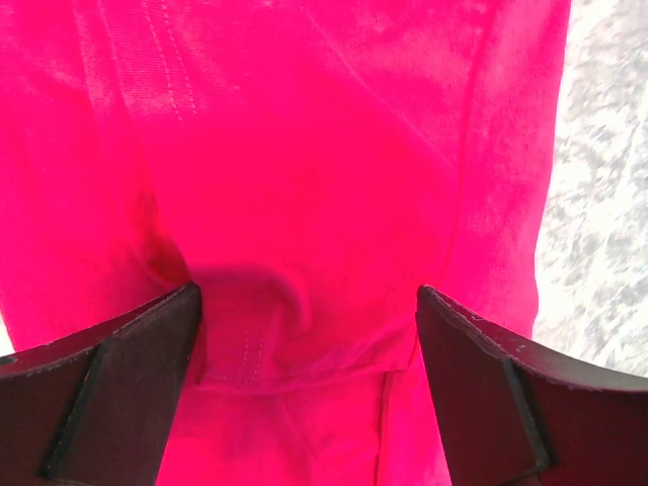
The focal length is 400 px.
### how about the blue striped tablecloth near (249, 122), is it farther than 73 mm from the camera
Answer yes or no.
Not in this picture

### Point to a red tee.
(324, 152)

